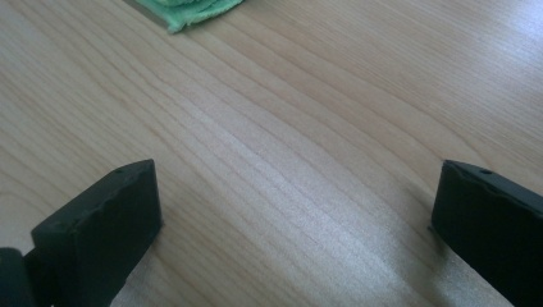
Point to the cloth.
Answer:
(192, 12)

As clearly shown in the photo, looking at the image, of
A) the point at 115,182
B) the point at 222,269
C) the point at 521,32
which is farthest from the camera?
the point at 521,32

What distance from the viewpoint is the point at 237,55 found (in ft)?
0.43

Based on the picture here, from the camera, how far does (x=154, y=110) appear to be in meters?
0.12

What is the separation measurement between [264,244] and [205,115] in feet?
0.19

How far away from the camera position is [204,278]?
8.9cm

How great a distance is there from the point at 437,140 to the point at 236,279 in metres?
0.09

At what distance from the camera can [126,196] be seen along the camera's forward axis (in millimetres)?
67

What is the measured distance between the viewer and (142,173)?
0.07m

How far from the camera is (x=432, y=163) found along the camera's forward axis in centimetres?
10.6

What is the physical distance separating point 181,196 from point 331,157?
0.06 m

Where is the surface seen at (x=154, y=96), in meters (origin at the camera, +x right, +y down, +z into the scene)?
(-0.050, -0.025, 0.120)

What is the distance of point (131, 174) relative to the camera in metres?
0.07

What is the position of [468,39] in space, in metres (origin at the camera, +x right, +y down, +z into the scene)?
(0.097, -0.056, 0.135)

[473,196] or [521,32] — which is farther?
[521,32]

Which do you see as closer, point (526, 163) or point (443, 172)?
point (443, 172)

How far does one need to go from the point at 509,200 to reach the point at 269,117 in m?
0.08

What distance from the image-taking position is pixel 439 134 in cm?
11.2
